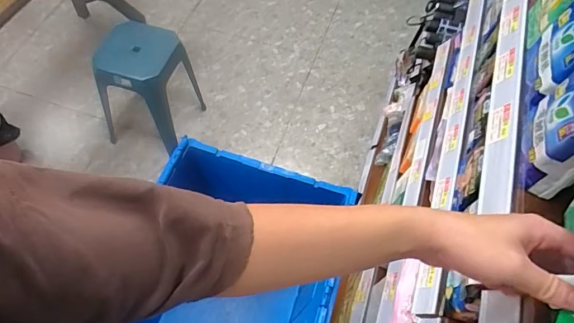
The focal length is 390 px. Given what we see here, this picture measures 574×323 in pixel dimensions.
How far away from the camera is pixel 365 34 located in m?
2.630

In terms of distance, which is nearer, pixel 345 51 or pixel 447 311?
pixel 447 311

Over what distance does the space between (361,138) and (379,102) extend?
308 mm

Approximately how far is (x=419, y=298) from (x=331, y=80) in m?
1.876

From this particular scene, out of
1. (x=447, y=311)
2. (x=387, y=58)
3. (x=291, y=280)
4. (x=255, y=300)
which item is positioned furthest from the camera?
(x=387, y=58)

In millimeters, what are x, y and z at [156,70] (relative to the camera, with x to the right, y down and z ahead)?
(-560, -383, 1621)

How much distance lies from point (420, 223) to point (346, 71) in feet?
6.960

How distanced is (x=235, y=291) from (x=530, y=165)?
14.78 inches

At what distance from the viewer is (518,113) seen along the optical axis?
583 mm

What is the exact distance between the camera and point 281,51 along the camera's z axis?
2.438m

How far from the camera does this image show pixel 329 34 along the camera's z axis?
8.570 ft

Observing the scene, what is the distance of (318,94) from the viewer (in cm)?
225.5

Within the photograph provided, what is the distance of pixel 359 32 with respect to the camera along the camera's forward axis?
263.3 cm

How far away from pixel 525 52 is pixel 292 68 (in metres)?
1.734

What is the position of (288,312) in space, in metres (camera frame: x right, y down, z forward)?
(0.002, 0.409, 1.022)

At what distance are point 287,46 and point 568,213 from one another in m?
2.164

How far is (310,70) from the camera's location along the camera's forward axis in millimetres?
2339

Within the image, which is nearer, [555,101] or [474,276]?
[474,276]

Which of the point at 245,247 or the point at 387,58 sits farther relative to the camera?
the point at 387,58

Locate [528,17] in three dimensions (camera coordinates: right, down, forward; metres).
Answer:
(0.377, -0.225, 0.682)

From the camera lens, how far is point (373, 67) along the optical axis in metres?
2.397

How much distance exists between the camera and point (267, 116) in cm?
211.5

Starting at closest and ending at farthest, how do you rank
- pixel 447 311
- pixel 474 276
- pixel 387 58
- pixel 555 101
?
1. pixel 474 276
2. pixel 555 101
3. pixel 447 311
4. pixel 387 58
